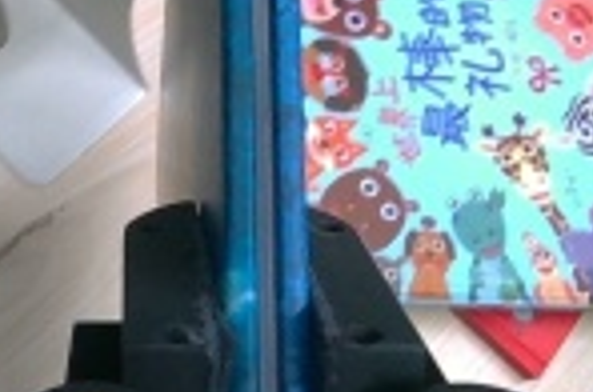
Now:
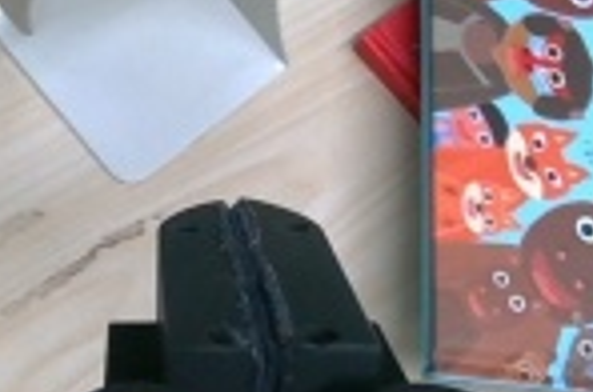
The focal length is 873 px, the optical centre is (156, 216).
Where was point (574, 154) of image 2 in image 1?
[356, 135]
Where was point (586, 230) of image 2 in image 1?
[368, 187]
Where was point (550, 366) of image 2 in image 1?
hidden
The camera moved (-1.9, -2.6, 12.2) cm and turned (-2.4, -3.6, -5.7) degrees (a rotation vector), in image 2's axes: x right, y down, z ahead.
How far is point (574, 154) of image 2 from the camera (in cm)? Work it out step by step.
Same point in image 1: (356, 135)
Lens distortion: small
Without the rotation = (356, 135) rotated by (2.4, 3.6, 5.7) degrees = (425, 120)
Shift in x = 425 - 574 = -149 px
Pixels from centre = 425 - 156 = 269 px
Depth = (focal length * move right - pixels from centre * move ahead) / shift = (873 * (-1.9) - 269 * 12.2) / (-149) = (-1658.7 - 3281.8) / (-149) = -4940.5 / (-149) = 33.2 cm
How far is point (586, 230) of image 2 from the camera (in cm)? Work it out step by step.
Same point in image 1: (368, 187)
Lens distortion: small
Without the rotation = (368, 187) rotated by (2.4, 3.6, 5.7) degrees = (431, 174)
Shift in x = 431 - 586 = -155 px
Pixels from centre = 431 - 156 = 275 px
Depth = (focal length * move right - pixels from centre * move ahead) / shift = (873 * (-1.9) - 275 * 12.2) / (-155) = (-1658.7 - 3355) / (-155) = -5013.7 / (-155) = 32.3 cm
